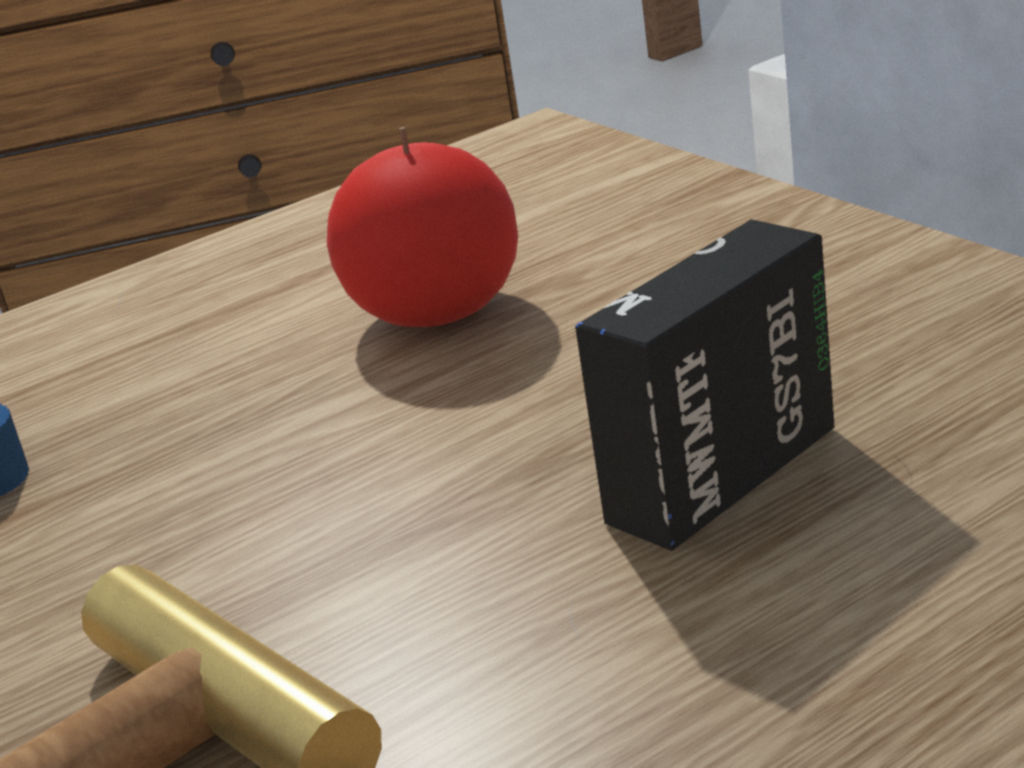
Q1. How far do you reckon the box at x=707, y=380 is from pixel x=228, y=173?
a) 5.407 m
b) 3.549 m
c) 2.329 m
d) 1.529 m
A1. d)

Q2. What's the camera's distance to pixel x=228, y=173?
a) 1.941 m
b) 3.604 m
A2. a)

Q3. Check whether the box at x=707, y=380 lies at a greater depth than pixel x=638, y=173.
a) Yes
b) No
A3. b)

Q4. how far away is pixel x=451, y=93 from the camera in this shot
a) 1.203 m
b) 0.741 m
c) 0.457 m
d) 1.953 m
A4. d)

